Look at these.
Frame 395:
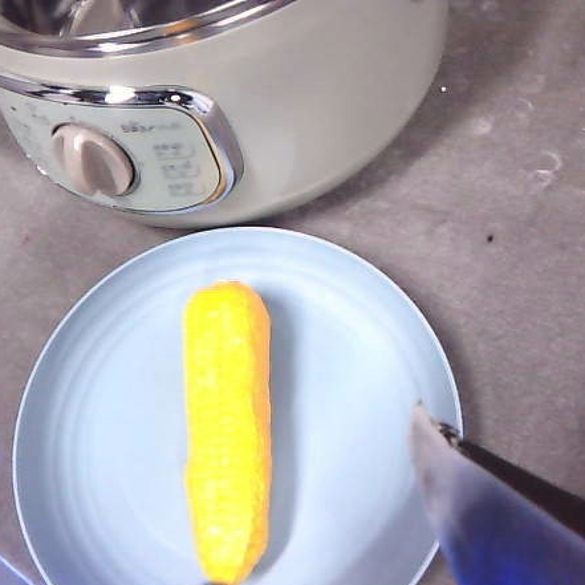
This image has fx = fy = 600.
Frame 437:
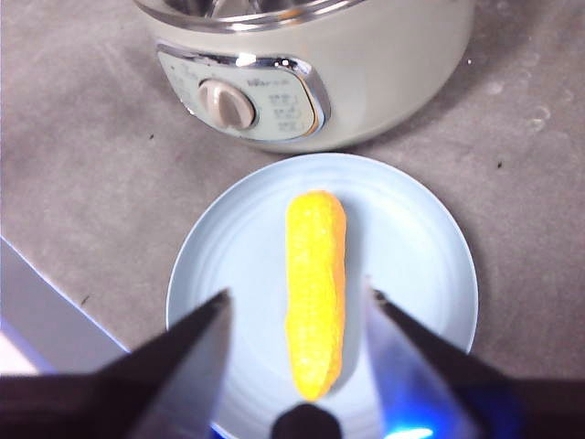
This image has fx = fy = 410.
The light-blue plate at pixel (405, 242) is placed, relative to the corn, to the right in this shot.
